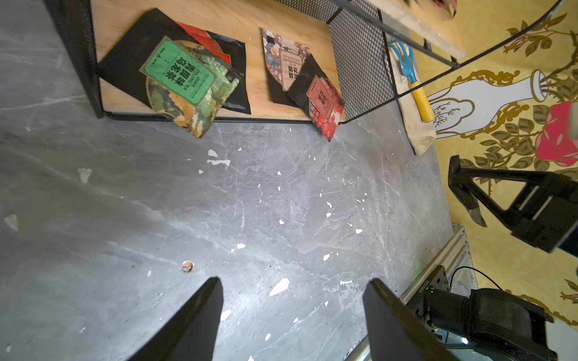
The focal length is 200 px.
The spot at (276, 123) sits 0.260 metres from the camera.
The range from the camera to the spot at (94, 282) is 0.147 metres.
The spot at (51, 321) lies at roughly 0.133 metres from the camera.
